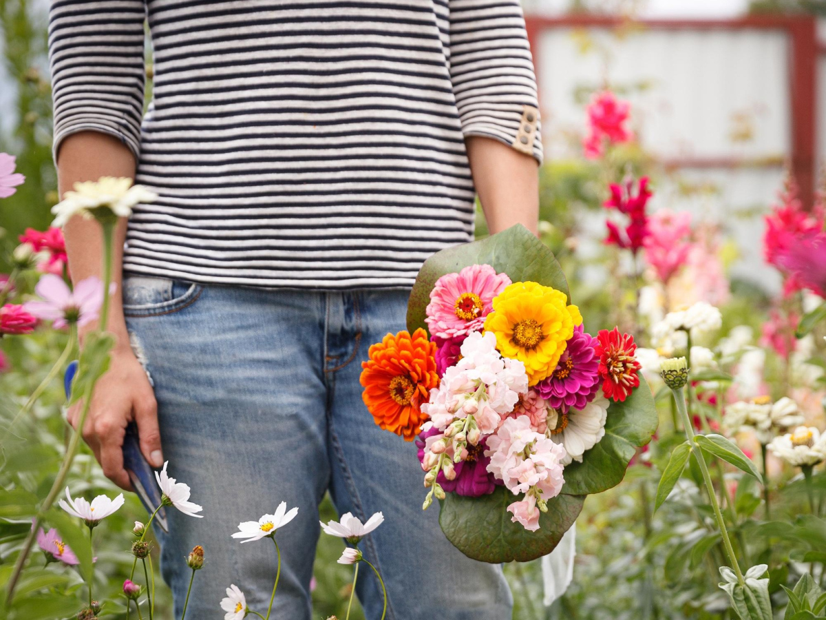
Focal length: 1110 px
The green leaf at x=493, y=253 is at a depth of 112 centimetres.
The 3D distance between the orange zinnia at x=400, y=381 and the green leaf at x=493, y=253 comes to 16 centimetres.
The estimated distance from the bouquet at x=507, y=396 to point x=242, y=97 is 53 centimetres.
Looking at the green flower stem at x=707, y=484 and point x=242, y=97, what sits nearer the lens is the green flower stem at x=707, y=484.
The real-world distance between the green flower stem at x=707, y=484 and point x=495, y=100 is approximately 56 centimetres.
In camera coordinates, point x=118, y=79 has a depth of 133 centimetres.
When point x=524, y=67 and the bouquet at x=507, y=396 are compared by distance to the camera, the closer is the bouquet at x=507, y=396.
